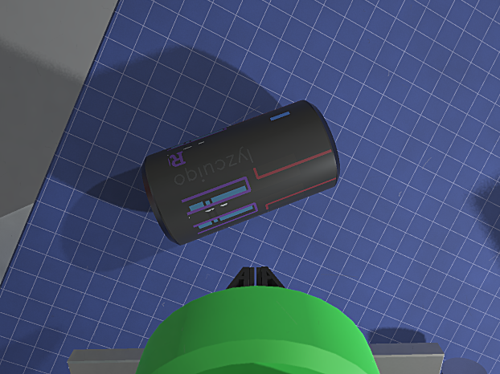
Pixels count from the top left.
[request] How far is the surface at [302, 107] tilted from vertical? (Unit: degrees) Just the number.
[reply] 29
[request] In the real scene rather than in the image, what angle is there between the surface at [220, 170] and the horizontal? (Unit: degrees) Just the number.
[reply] 18
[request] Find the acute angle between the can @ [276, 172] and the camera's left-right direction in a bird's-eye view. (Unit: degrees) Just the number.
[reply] 20
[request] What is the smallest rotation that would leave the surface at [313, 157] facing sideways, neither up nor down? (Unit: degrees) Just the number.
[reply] 86
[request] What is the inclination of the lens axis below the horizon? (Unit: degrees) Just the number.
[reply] 78
